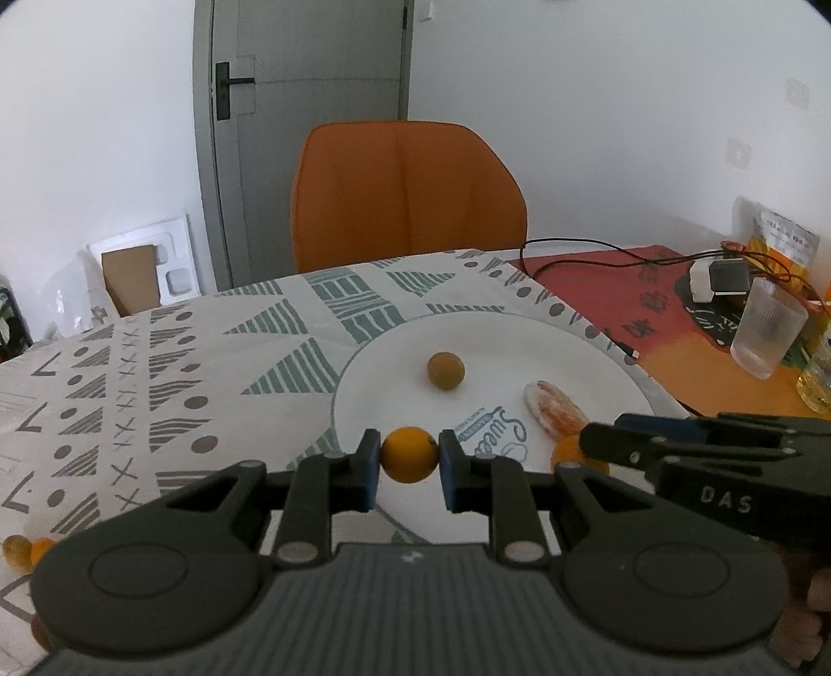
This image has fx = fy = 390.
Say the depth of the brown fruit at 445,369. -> Approx. 27.3 centimetres
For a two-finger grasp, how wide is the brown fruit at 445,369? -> Approx. 2.6 centimetres
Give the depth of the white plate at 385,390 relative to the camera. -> Approx. 25.5 centimetres
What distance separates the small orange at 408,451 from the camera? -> Approx. 13.2 centimetres
